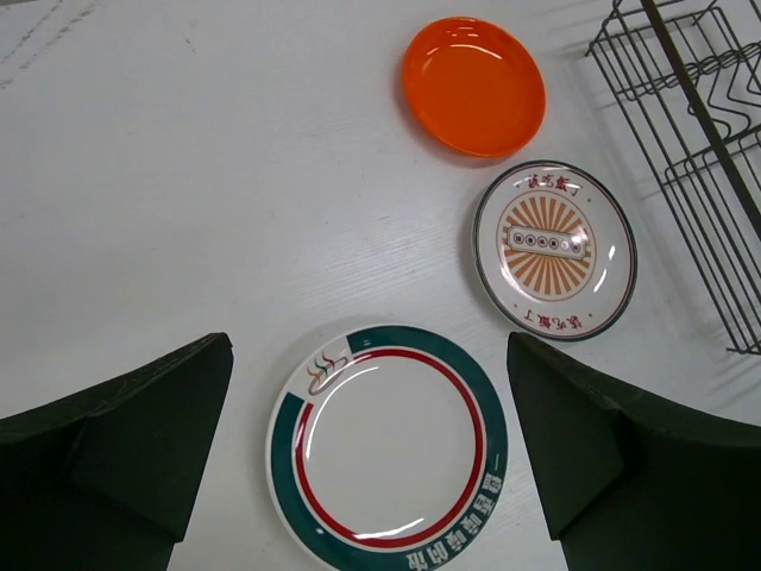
- The orange plate located at x=473, y=88 width?
- 15.0 centimeters
- What distance is there between the dish rack located at x=680, y=66 and the orange plate located at x=473, y=88?
- roughly 18.2 centimeters
